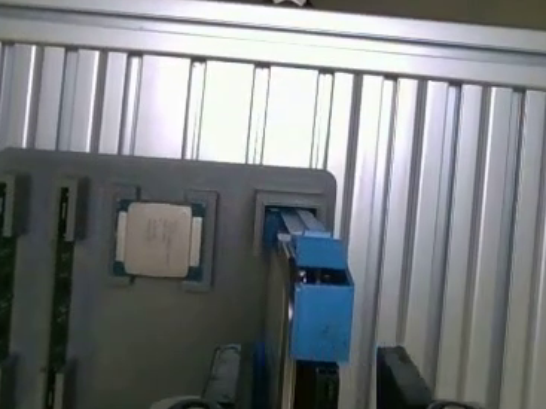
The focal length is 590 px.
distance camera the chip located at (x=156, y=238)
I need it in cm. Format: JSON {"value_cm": 33.4}
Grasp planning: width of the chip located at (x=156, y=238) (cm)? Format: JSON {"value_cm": 5.1}
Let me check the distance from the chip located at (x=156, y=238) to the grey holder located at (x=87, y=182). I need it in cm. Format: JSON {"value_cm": 5.6}
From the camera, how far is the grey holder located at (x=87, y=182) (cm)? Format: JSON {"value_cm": 34.9}
